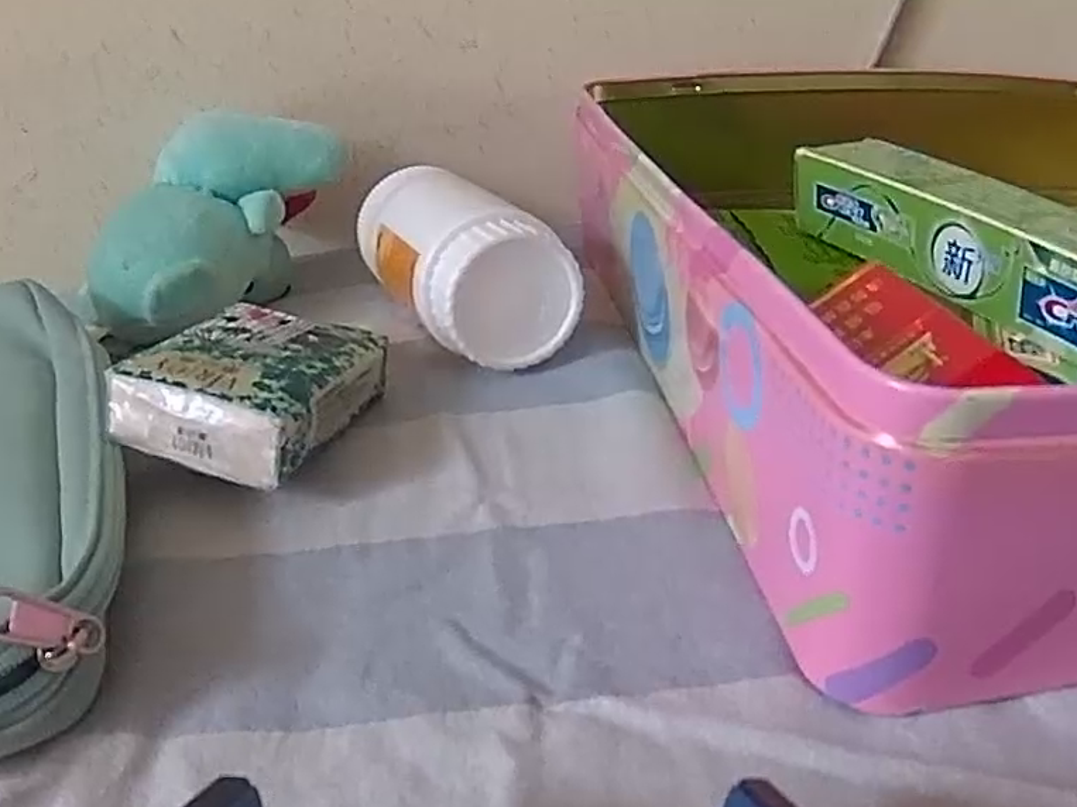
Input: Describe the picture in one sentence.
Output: A teal plush toy, a tissue pack, a white bottle on its side, a green zip pouch and an open pink tin holding boxes sit on a striped cloth.
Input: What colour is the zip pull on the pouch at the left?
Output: The zip pull is pink.
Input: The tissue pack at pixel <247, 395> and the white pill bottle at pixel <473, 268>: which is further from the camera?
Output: The white pill bottle.
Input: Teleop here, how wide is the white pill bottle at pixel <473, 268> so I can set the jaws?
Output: About 1.9 inches.
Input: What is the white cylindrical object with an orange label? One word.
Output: Bottle
